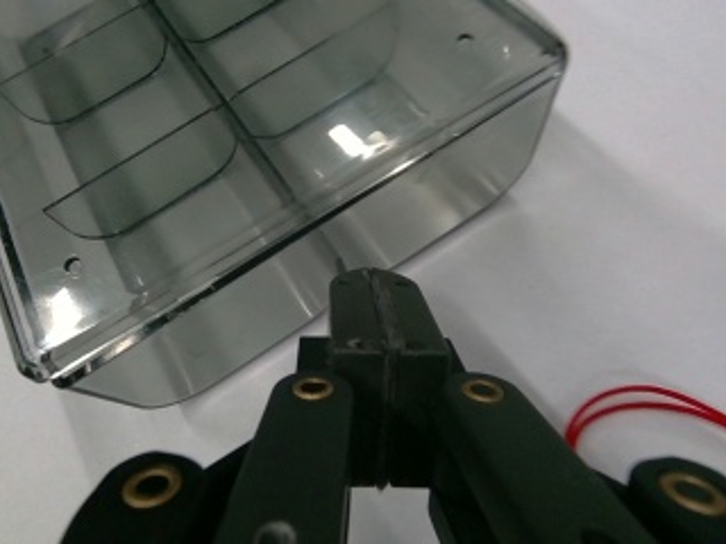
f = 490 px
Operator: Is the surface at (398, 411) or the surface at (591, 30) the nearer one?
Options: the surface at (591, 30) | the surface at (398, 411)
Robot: the surface at (398, 411)
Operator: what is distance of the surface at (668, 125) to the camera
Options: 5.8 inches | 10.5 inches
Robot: 5.8 inches
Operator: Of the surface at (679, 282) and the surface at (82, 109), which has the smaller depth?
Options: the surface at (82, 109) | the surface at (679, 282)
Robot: the surface at (679, 282)
